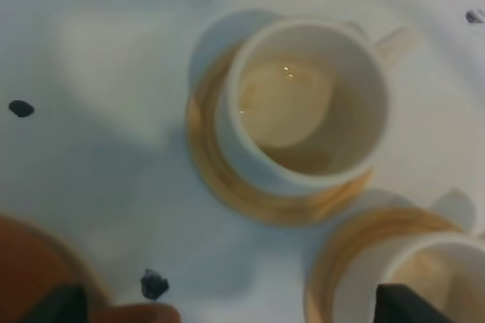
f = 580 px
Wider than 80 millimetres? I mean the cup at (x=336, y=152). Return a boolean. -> False
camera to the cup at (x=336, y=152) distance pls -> Looks like 208 millimetres.
